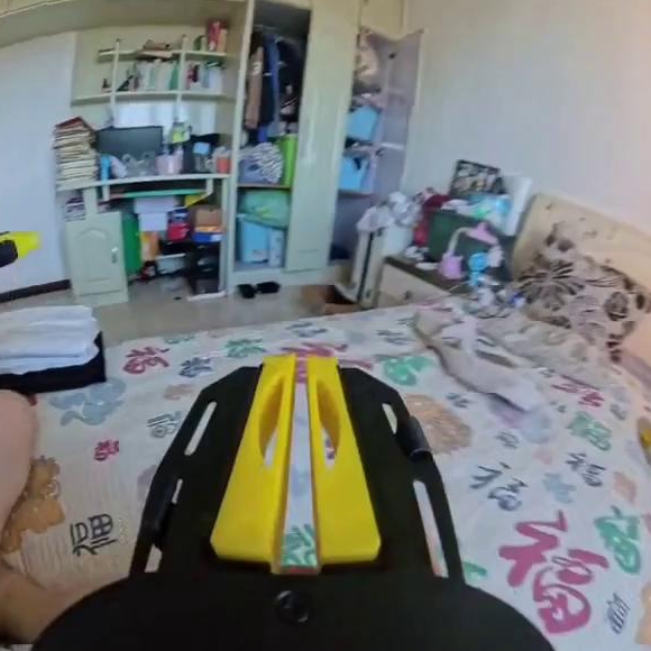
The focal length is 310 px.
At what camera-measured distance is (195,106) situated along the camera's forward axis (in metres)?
2.044

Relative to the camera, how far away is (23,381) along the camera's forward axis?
0.465 m

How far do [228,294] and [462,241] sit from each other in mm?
1654

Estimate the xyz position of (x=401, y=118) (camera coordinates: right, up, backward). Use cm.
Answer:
(63.3, 168.9, -225.6)

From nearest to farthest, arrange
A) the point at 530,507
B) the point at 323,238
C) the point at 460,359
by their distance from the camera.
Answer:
the point at 530,507 → the point at 460,359 → the point at 323,238

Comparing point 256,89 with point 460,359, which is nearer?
point 460,359

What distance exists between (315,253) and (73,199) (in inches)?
75.01

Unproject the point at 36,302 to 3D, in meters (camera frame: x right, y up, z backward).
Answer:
(-2.348, 0.270, -1.902)

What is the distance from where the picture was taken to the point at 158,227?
7.083 ft

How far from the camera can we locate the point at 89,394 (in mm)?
535

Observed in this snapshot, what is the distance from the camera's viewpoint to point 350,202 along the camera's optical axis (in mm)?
2715

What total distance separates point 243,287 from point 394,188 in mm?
1460

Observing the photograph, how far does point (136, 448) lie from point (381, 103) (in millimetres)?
2941

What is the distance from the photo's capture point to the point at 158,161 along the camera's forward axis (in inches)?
72.52

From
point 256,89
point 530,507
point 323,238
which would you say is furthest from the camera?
point 323,238

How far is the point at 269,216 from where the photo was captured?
7.695ft

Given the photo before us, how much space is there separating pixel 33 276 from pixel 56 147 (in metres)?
1.205

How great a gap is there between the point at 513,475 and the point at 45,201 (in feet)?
10.246

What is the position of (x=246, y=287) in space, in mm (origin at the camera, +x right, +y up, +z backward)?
(-608, 299, -2377)

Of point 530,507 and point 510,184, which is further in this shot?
point 510,184

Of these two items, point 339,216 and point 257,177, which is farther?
point 339,216

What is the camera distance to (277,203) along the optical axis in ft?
7.626

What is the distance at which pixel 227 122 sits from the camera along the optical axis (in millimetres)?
1977
